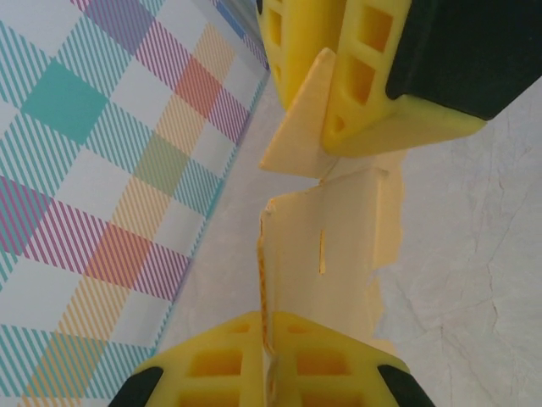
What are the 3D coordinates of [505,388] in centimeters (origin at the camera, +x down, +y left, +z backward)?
(16.8, -21.8, -30.1)

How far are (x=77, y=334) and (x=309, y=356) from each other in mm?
553

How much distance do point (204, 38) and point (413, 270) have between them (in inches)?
22.48

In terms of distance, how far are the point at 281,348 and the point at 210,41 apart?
710mm

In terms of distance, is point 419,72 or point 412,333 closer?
point 419,72

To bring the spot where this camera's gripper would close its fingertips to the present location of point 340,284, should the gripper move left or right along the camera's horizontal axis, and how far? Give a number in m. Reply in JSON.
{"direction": "right", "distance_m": 0.031}

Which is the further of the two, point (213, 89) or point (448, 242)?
point (213, 89)

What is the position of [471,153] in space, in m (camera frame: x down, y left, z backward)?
(-0.063, -0.257, -0.412)

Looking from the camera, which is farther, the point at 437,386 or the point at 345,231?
the point at 437,386

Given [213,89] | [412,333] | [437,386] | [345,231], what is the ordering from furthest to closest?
[213,89] → [412,333] → [437,386] → [345,231]

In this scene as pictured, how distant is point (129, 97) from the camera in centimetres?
55.0

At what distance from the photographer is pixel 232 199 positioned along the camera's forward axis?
2.090 feet

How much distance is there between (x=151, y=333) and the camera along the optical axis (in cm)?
59.9

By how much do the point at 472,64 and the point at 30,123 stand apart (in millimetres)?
532

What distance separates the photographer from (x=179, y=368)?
6.3 cm

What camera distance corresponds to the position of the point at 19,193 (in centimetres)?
44.2

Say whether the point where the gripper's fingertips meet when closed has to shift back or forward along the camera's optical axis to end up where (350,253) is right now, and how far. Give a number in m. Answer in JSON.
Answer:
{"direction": "forward", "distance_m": 0.051}

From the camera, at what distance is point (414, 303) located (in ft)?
1.230

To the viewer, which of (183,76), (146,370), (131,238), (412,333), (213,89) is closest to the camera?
(146,370)

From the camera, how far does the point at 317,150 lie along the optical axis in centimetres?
10.2

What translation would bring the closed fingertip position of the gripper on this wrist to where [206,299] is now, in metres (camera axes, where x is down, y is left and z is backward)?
(0.126, 0.103, -0.471)

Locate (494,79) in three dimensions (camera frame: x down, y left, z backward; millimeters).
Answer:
(-27, -50, -72)

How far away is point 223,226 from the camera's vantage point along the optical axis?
61.8 centimetres

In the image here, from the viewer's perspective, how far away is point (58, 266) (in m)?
0.481

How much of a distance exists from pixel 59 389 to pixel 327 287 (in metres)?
0.548

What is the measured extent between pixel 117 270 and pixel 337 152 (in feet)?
1.761

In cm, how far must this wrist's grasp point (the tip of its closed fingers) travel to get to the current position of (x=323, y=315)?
4.0
